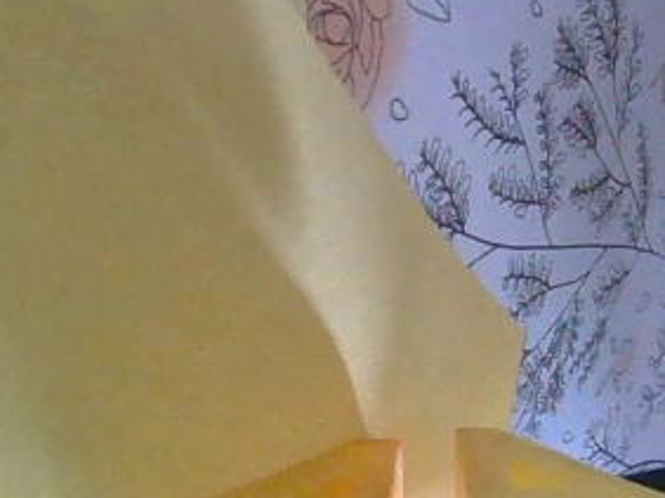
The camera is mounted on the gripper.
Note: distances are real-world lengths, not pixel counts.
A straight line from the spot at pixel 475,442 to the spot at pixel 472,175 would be 6 cm long.
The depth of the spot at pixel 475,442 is 9 cm.
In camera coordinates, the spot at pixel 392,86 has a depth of 12 cm.
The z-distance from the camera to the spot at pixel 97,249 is 8 cm.
